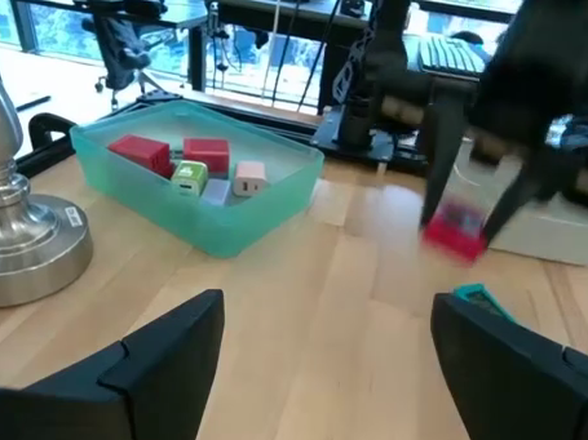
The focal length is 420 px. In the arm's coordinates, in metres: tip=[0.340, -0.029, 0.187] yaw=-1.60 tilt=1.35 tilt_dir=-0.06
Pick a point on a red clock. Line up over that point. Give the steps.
Red clock: at (454, 232)
Spot straight below the gripper: below the image
Error right in the image ≈ 0.096 m
Error up in the image ≈ 0.129 m
Image right, in the arm's axes = (cos(yaw), sin(yaw)) = (cos(-1.60), sin(-1.60)) = (-0.029, -1.000)
Image up, in the arm's axes = (-sin(yaw), cos(yaw)) = (1.000, -0.029)
Move = error right × image right + error up × image up = 0.096 × (-0.029, -1.000) + 0.129 × (1.000, -0.029) = (0.126, -0.100) m
New position = tip + move = (0.340, -0.029) + (0.126, -0.100) = (0.466, -0.129) m
Distance to move = √(0.126² + (-0.100)²) = 0.161 m
Lined up already (within 0.02 m)? 0.161 ≥ 0.02, so no
